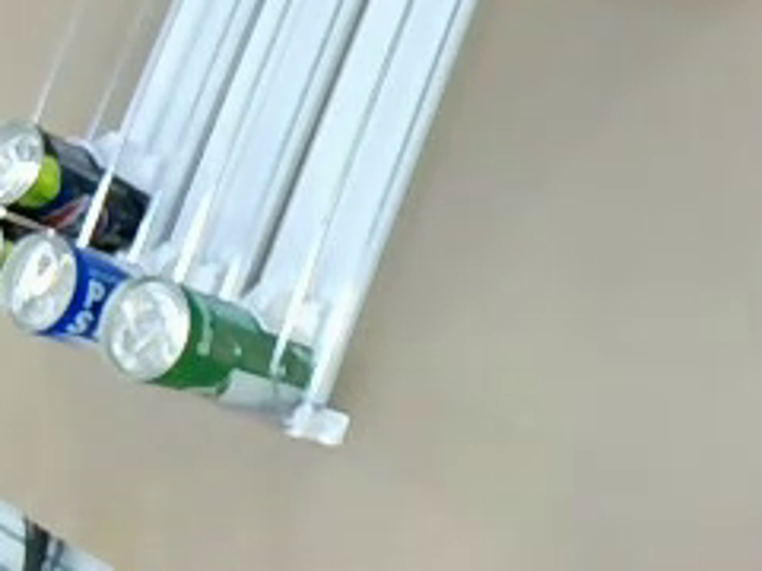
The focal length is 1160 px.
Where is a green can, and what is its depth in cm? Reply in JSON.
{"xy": [179, 337], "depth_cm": 52.9}
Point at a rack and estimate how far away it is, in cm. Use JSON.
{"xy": [271, 80], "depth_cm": 70.7}
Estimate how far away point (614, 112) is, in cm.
62.5
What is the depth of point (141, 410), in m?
0.696
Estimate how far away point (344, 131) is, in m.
0.676
